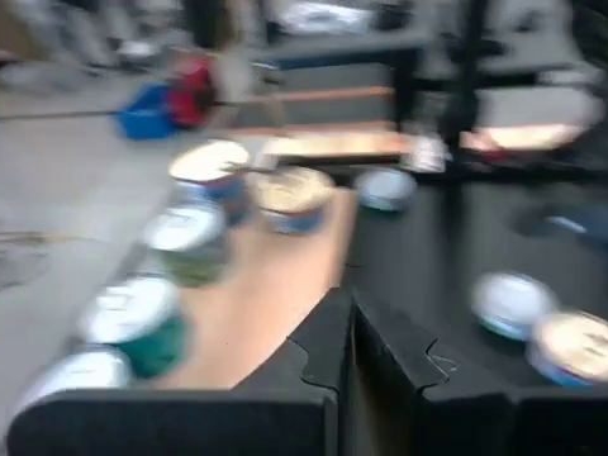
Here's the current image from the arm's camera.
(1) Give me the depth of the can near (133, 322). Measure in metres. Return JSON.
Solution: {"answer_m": 0.368}
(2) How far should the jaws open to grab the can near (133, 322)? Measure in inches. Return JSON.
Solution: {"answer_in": 3.8}
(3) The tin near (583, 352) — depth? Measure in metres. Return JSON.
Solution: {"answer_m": 0.470}
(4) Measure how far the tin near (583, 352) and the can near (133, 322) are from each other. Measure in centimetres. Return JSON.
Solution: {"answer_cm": 48.8}
